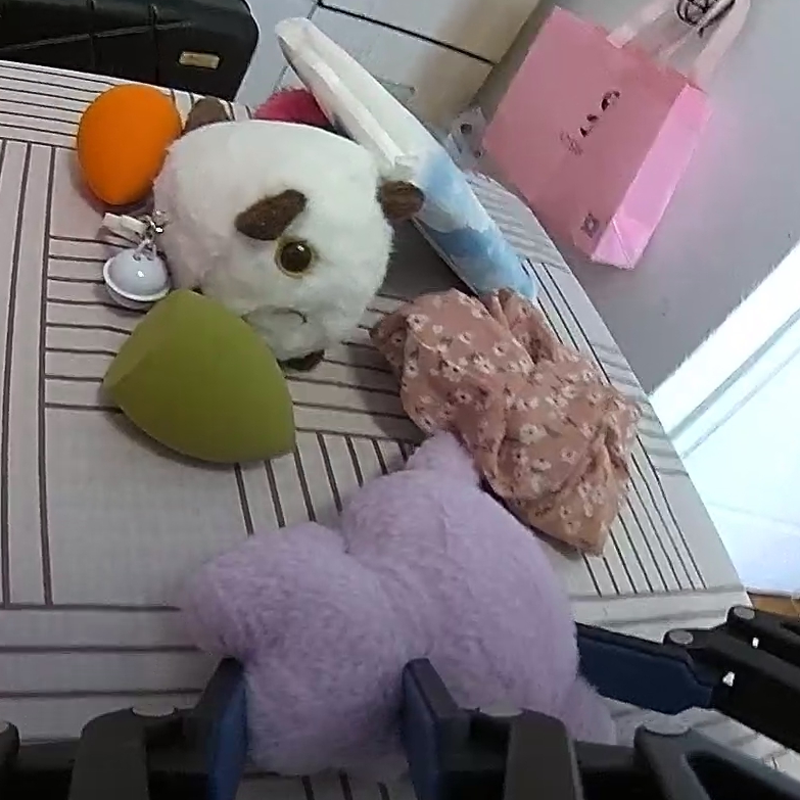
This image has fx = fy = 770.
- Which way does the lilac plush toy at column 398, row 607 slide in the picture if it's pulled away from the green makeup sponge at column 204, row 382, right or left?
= right
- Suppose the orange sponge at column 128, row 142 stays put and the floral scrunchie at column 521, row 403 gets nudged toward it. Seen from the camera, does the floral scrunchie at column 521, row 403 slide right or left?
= left
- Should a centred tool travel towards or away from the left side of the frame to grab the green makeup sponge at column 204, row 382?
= towards
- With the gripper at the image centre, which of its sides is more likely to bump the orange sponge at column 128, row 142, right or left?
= left
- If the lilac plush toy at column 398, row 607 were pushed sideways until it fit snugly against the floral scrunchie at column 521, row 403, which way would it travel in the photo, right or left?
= right
